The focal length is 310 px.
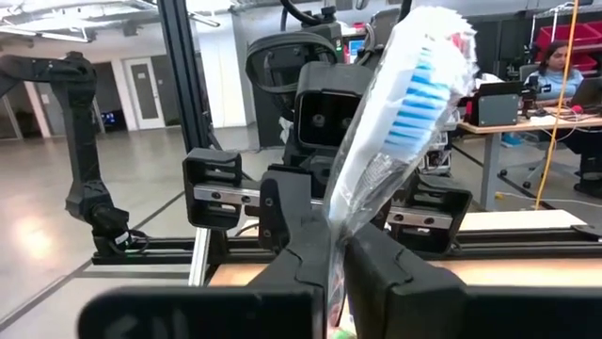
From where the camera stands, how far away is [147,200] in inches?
129.08

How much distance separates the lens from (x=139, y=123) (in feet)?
17.03

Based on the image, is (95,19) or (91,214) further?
(95,19)

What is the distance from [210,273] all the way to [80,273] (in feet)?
6.66

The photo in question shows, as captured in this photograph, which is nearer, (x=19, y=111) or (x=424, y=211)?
(x=424, y=211)

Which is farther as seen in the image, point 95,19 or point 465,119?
point 95,19

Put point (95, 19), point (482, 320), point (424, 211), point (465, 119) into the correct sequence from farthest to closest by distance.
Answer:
point (95, 19) → point (465, 119) → point (424, 211) → point (482, 320)

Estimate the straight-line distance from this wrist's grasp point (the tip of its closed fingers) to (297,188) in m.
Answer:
0.07

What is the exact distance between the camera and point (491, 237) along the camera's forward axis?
0.57m

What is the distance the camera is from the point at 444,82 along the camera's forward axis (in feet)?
0.24

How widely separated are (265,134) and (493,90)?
11.103ft

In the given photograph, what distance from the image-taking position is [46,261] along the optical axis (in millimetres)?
2251

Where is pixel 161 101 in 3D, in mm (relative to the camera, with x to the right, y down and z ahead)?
(-2393, -1172, 5113)

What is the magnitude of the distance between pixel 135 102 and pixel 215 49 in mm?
1636

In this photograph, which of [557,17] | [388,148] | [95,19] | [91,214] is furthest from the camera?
[95,19]

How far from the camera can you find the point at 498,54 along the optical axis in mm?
4196

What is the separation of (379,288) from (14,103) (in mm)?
6604

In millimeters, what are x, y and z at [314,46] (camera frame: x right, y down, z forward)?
(9, -93, 227)

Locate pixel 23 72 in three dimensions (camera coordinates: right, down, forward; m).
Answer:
(-0.473, -0.166, 0.508)

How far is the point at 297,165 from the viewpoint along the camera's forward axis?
0.661 feet

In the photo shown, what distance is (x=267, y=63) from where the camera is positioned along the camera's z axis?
23.8cm

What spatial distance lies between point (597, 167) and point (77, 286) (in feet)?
12.64

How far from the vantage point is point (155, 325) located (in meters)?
0.04

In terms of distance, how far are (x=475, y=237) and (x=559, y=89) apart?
97.72 inches

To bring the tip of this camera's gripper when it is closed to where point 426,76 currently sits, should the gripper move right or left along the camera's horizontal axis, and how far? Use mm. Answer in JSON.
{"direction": "right", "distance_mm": 20}

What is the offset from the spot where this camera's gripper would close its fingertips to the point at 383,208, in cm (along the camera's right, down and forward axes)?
(3.7, 0.4, 7.0)

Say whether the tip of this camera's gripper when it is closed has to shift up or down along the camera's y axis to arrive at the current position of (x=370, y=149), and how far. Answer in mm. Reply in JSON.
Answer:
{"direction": "up", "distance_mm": 24}
